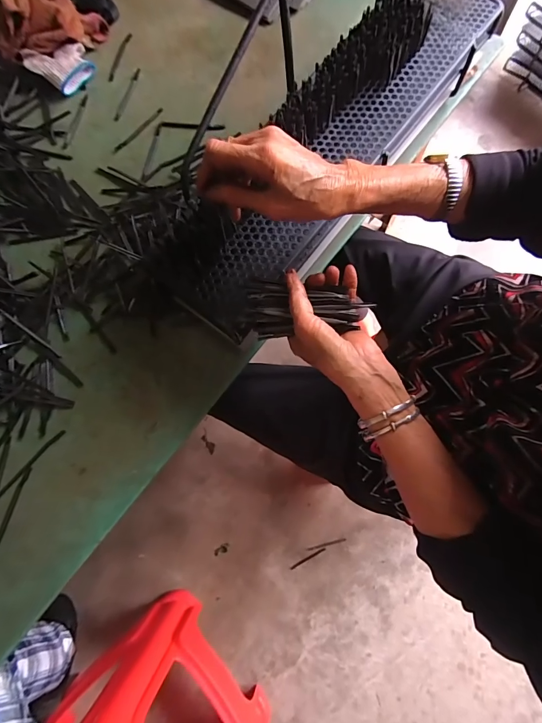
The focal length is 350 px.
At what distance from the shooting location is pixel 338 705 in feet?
3.017

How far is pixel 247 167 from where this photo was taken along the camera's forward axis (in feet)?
0.915

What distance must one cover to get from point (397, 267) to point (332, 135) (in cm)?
21.8

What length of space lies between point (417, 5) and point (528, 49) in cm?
111.1

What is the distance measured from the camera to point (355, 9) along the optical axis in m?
0.543

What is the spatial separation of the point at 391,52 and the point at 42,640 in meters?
1.037

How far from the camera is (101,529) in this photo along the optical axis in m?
0.453

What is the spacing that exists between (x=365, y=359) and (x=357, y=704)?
3.491 ft

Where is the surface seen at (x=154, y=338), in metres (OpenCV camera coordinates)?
(-0.156, -0.033, 0.487)

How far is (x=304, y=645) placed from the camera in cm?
94.6

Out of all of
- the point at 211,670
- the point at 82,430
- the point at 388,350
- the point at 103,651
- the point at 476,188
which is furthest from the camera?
the point at 103,651

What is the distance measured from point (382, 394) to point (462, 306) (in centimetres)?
21.0

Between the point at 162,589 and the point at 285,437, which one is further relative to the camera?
the point at 162,589

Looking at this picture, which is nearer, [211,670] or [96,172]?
[96,172]

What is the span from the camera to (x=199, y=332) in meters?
0.475

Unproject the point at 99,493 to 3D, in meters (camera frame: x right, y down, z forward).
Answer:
(-0.209, 0.161, 0.460)

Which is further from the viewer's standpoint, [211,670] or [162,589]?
[162,589]

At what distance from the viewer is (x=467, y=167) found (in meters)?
0.315

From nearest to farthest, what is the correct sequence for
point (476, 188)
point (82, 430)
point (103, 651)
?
point (476, 188) < point (82, 430) < point (103, 651)

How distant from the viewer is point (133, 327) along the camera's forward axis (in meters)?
0.492

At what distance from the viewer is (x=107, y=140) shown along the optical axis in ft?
1.850

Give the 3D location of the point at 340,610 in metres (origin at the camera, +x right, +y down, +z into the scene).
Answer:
(0.188, 0.657, 0.954)

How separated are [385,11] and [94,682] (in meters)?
1.361
